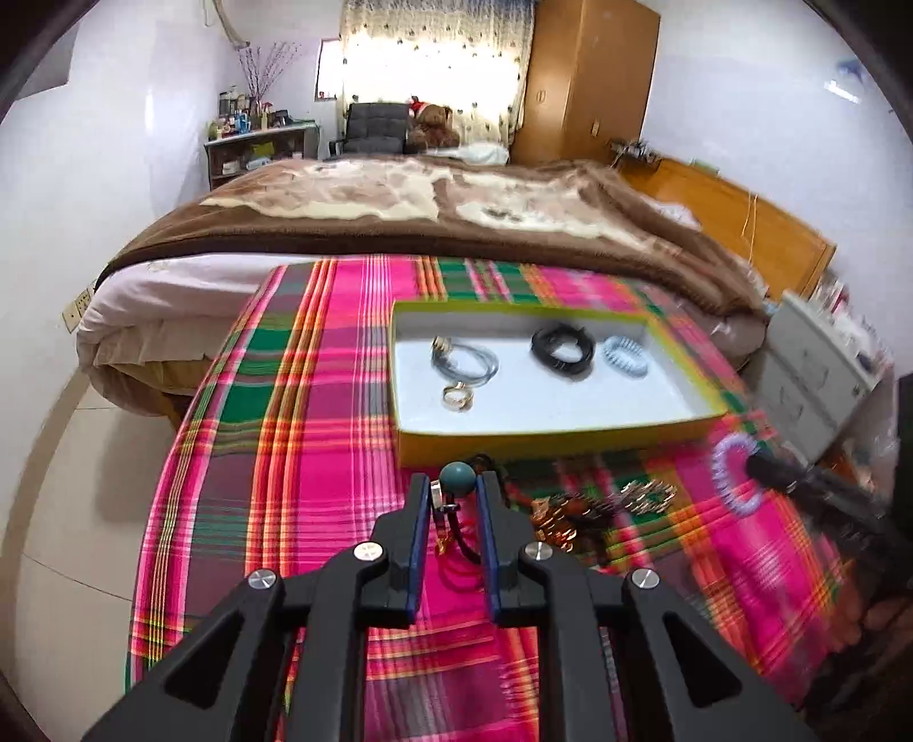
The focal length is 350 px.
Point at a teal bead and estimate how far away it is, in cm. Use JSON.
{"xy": [457, 478], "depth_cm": 12.3}
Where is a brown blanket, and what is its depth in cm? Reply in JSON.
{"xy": [572, 214], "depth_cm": 109.7}
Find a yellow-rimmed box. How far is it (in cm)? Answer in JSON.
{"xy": [530, 410], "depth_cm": 25.9}
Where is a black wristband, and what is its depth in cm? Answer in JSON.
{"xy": [546, 341], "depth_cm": 31.5}
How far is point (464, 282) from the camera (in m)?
0.400
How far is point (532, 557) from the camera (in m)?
0.075
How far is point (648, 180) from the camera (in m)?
1.460
